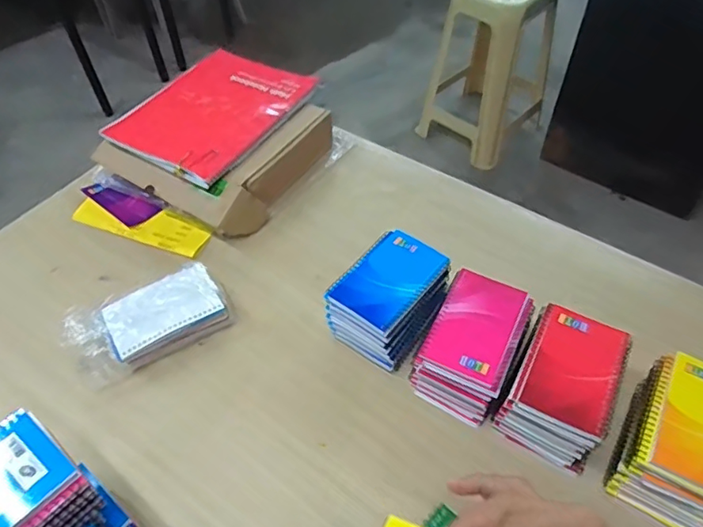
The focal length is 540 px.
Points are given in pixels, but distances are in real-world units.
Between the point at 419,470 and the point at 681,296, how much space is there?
0.400 meters

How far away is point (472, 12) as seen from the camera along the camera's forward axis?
209.8 cm

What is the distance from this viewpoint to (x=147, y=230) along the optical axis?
824 millimetres

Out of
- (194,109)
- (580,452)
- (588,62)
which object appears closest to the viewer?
(580,452)

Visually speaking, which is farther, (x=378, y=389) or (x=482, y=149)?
(x=482, y=149)

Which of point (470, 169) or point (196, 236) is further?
point (470, 169)

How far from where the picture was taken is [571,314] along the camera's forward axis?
1.968 ft

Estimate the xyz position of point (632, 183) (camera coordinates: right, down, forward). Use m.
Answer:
(1.061, -0.301, 2.058)

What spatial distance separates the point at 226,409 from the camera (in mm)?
644

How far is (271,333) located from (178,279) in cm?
13.8

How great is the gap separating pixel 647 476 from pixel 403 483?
0.756 feet

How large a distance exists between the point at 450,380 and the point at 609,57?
1.821 metres

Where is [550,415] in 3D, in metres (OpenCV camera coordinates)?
(0.193, 0.148, 0.527)

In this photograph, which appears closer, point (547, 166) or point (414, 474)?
point (414, 474)

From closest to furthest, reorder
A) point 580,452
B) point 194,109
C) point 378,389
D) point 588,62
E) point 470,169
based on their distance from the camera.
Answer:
point 580,452 < point 378,389 < point 194,109 < point 588,62 < point 470,169

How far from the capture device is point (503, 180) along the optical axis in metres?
2.323

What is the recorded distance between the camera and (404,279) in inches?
25.08

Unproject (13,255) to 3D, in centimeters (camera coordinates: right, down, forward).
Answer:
(-48.1, -1.2, 77.4)

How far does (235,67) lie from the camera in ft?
3.221

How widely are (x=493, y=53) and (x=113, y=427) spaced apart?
1934 mm

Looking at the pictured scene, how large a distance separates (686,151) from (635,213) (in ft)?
1.116

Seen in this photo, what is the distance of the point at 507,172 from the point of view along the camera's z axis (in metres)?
2.321

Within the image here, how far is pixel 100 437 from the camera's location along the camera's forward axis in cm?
63.0
